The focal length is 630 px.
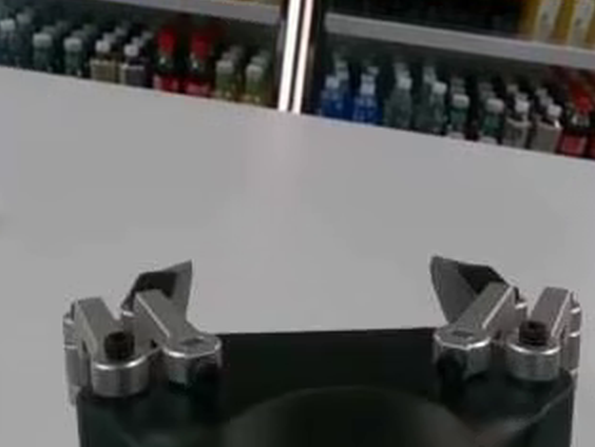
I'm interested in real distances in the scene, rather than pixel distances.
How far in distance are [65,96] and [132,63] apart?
0.89 meters

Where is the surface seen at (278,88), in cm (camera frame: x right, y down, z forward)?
(-4.0, -29.4, 135.9)

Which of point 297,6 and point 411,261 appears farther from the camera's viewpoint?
point 297,6

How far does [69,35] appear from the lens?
154.3 centimetres

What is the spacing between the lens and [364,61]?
1.59 metres

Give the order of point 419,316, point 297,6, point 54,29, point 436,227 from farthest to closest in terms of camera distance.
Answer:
point 54,29 → point 297,6 → point 436,227 → point 419,316

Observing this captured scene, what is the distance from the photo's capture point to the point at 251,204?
48.6 cm

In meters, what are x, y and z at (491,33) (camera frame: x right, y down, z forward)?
(0.426, -0.417, 1.337)

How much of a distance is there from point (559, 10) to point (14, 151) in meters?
1.20

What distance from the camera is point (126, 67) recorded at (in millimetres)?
1453

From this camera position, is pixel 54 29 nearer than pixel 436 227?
No

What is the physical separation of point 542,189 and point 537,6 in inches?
36.23

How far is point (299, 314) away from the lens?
387 millimetres

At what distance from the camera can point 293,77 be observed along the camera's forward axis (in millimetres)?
1333

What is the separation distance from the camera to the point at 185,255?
422mm

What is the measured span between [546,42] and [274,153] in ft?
3.38

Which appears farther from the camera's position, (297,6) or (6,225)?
(297,6)

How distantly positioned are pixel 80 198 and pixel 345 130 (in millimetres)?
258

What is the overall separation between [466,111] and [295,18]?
0.47 m

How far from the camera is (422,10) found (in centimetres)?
136.5

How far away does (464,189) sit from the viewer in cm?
54.6

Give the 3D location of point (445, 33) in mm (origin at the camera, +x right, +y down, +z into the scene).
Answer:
(322, -412, 1327)

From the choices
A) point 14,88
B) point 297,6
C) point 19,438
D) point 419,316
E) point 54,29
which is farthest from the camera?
point 54,29
